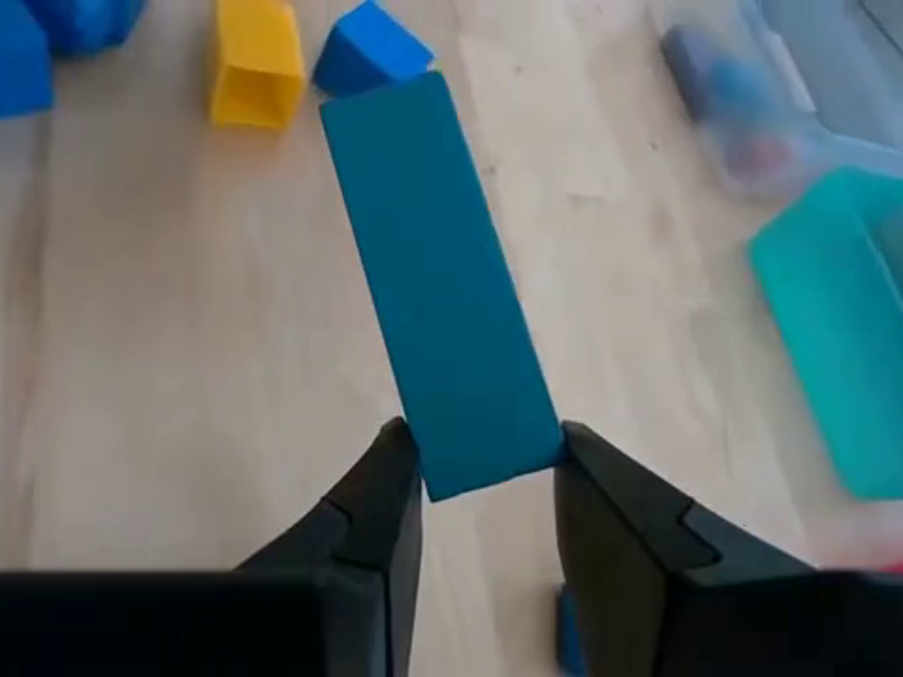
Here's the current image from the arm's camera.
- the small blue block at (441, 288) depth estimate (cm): 10.2
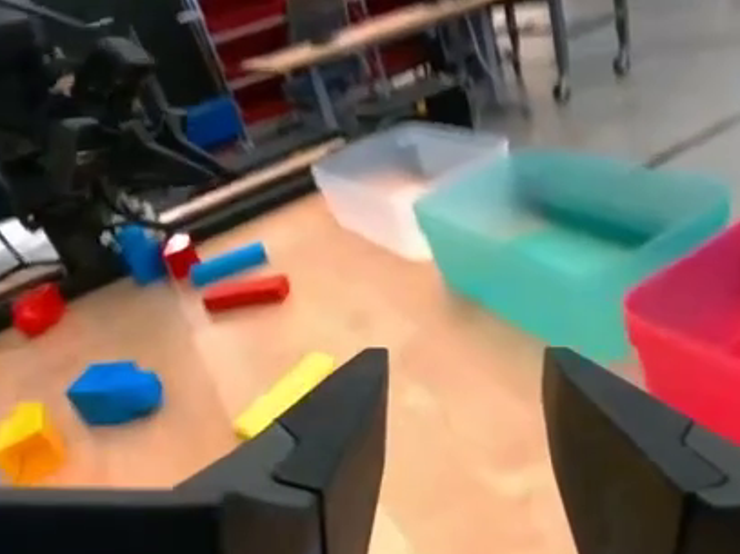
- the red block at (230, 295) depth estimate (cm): 51.0
